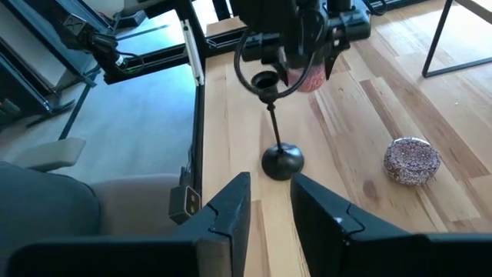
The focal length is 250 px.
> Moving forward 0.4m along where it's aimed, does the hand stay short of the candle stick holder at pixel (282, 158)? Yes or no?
no
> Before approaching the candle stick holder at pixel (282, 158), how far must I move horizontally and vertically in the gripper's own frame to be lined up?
right: 0.038m / down: 0.110m
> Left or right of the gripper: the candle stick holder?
right
